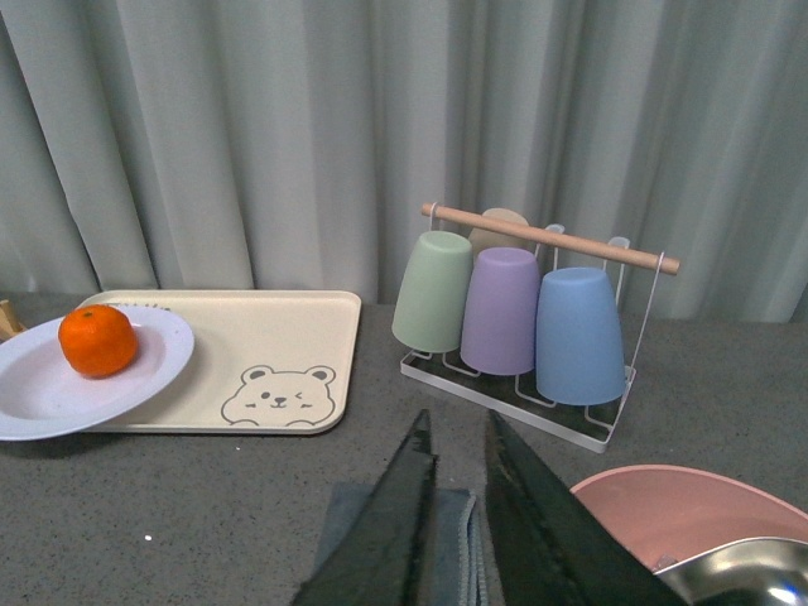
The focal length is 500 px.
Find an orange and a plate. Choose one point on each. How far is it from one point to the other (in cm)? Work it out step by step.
Orange: at (96, 333), depth: about 52.8 cm
Plate: at (48, 400), depth: about 53.1 cm
Difference in the image plane: about 9.0 cm
Depth difference = 53.1 - 52.8 = 0.3 cm
Distance = sqrt(difference in the image plane^2 + depth difference^2) = sqrt(9.0^2 + 0.3^2) = 9.0 cm
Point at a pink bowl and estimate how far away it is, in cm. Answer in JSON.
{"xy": [665, 511], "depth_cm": 33.5}
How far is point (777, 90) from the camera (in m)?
0.559
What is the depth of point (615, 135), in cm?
59.6
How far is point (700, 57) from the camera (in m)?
0.567
